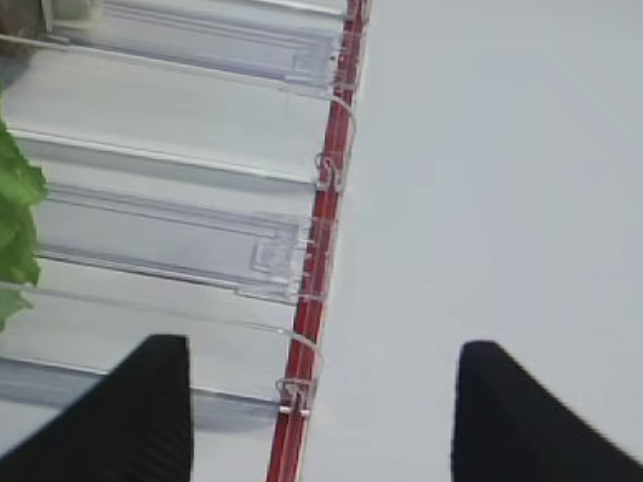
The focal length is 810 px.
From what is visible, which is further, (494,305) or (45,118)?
(45,118)

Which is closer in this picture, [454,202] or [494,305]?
[494,305]

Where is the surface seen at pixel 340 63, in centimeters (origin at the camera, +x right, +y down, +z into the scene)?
(1.0, -8.9, 40.4)

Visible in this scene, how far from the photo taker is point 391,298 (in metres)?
0.329

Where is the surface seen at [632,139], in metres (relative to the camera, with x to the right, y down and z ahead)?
(0.152, -0.050, 0.395)

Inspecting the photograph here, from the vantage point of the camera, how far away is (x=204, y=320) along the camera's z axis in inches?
12.37

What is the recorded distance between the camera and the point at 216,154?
36.3 centimetres

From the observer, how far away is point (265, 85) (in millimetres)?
390

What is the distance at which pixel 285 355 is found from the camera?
1.019 ft

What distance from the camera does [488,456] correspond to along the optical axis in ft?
0.336

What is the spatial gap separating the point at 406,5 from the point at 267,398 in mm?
238

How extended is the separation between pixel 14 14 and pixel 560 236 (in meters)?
0.252

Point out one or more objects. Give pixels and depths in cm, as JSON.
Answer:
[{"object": "red strip", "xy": [327, 173], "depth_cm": 36.3}]

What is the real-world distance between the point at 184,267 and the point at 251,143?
0.072 m

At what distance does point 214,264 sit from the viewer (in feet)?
1.083

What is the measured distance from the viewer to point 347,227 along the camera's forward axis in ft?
1.139

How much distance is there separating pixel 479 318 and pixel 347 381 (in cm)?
6.2

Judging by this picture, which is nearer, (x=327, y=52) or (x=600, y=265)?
(x=600, y=265)
